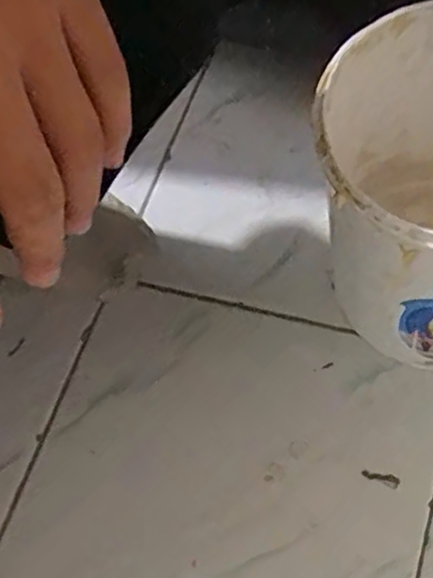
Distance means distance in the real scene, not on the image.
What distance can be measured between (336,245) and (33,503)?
0.30 metres

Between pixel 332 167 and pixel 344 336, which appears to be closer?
pixel 332 167

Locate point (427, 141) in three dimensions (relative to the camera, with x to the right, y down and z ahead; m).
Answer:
(0.166, -0.115, 0.515)

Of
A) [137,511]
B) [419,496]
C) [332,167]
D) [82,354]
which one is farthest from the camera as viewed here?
[82,354]

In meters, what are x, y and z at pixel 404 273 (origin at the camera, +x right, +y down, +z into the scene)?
(0.111, -0.009, 0.382)

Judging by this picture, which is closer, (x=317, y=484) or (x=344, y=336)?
(x=317, y=484)

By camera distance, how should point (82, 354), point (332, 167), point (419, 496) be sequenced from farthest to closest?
1. point (82, 354)
2. point (419, 496)
3. point (332, 167)

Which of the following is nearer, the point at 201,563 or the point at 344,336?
the point at 201,563

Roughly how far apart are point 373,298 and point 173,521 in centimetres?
21.9

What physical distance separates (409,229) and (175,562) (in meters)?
0.29

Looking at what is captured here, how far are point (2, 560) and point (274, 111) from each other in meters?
0.44

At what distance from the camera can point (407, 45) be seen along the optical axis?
44.4cm

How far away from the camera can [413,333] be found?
17.48 inches

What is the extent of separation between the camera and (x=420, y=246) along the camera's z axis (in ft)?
1.14

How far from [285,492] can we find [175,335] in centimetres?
16.3

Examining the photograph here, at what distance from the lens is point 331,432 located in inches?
18.95

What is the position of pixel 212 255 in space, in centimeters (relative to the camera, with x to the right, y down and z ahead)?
(0.0, -2.7, 58.5)

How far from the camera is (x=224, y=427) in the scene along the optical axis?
509 millimetres

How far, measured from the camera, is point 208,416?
51.8cm

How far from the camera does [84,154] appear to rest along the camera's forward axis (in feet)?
0.72

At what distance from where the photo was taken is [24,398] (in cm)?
56.1

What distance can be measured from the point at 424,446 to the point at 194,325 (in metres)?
0.21

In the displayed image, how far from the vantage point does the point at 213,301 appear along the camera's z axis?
56.4cm
